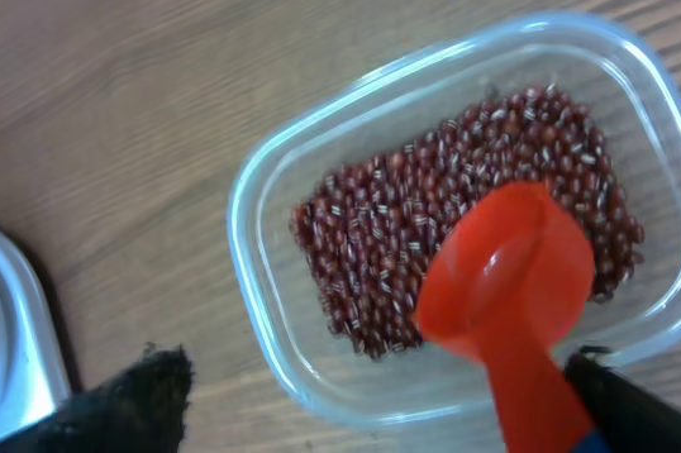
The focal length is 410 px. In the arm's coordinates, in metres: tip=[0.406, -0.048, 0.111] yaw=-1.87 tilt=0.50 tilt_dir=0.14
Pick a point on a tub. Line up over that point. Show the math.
Tub: pixel (249, 211)
Where the gripper would land: (432, 296)
Error right in the image: about -0.063 m
Error up in the image: about 0.040 m
Image right, in the arm's axes = (cos(yaw), sin(yaw)) = (cos(-1.87), sin(-1.87)) = (-0.295, -0.956)
Image up, in the arm's axes = (-sin(yaw), cos(yaw)) = (0.956, -0.295)
Move = error right * image right + error up * image up = -0.063 * (-0.295, -0.956) + 0.040 * (0.956, -0.295) = (0.057, 0.048) m
New position = tip + move = (0.406, -0.048) + (0.057, 0.048) = (0.463, 0.000) m
Distance to move = sqrt(0.057^2 + 0.048^2) = 0.075 m
Already lined up (within 0.02 m)? 0.075 >= 0.02, so no
